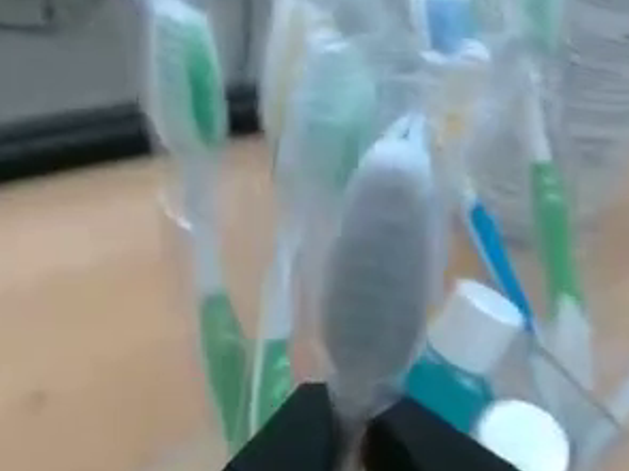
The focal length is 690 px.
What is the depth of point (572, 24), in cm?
26.5
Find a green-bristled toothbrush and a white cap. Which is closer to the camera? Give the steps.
Green-bristled toothbrush: pixel (568, 335), depth ≈ 24.3 cm
White cap: pixel (474, 329), depth ≈ 20.0 cm
Comparison: 20.0 < 24.3
Answer: white cap
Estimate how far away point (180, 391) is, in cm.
27.7
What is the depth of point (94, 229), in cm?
32.9
